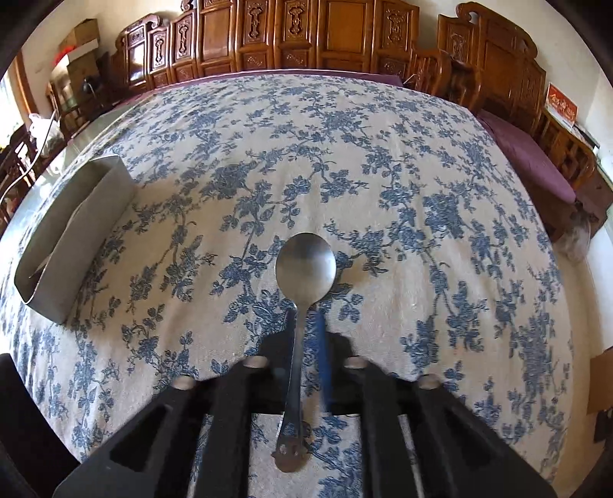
[request] Checking: how far is point (283, 258) from my camera right now?
[reply] Approximately 16.4 centimeters.
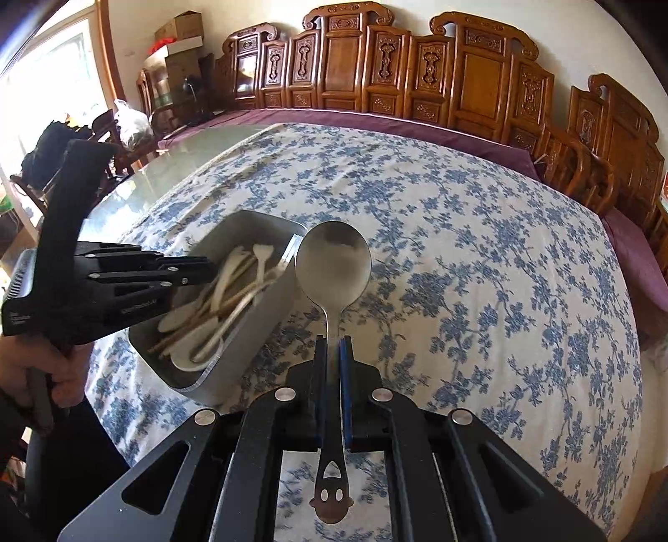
[request] Checking: how far is point (302, 194) from my camera right now?
[reply] Approximately 40.0 centimeters.
